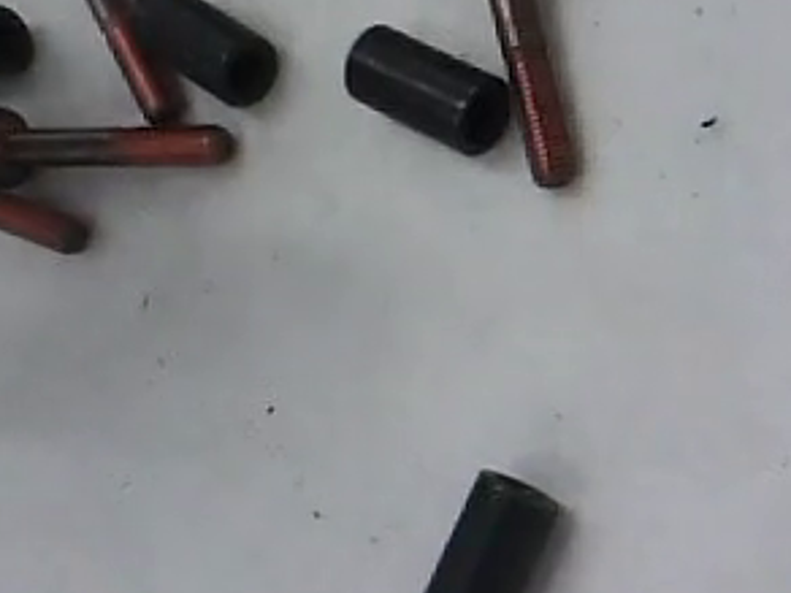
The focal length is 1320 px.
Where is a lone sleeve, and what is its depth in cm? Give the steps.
Location: (486, 564)
Edge pixels: (444, 546), (535, 588)
Size in pixels = sqrt((535 - 444)^2 + (588 - 546)^2) = 100 px
Real size ≈ 2.1 cm
Depth = focal length * real size / size in pixels = 1320 * 2.1 / 100 = 27.7 cm
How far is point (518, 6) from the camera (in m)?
0.284
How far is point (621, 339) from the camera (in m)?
0.272
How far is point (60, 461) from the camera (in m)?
0.332
